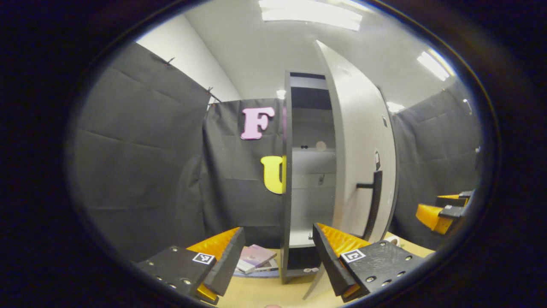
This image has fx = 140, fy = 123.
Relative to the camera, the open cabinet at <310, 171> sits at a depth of 63.9 centimetres.
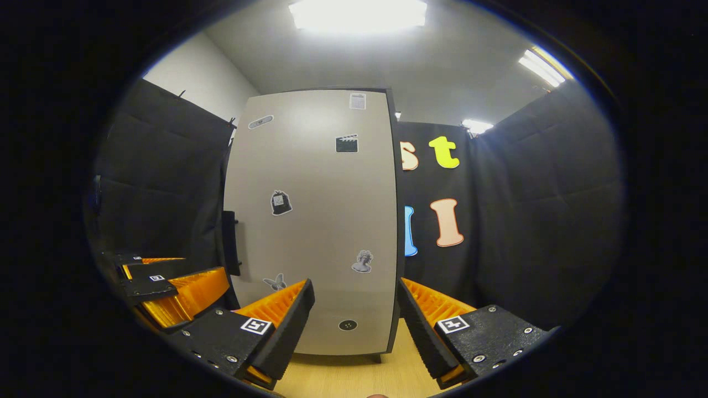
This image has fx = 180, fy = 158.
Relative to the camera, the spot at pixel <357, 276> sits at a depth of 30.4 centimetres.
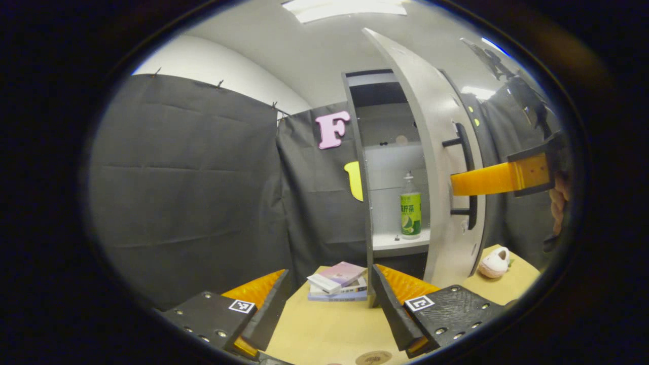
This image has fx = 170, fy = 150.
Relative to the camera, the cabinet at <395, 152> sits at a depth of 67.0 centimetres.
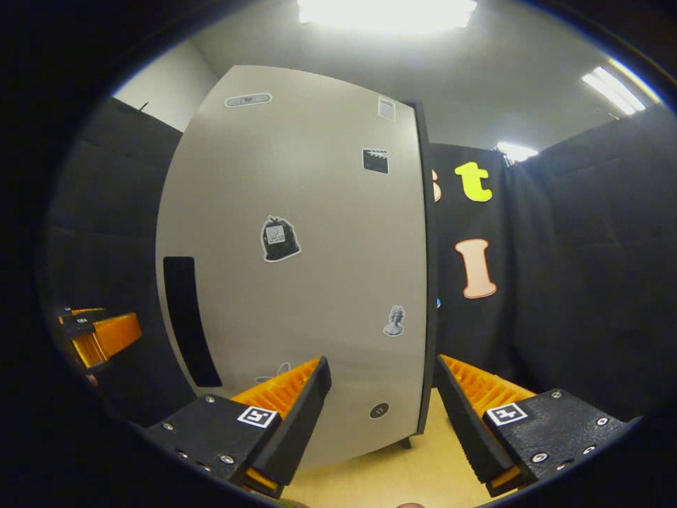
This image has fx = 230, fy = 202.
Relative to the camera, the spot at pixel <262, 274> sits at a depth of 21.5 centimetres.
